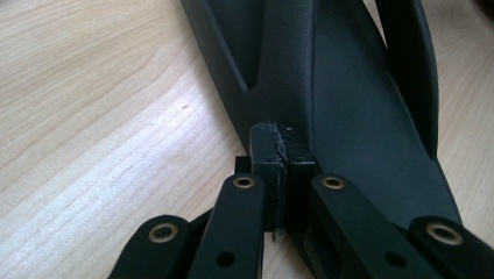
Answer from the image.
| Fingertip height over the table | 2.7cm |
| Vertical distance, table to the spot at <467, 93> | 0.0cm |
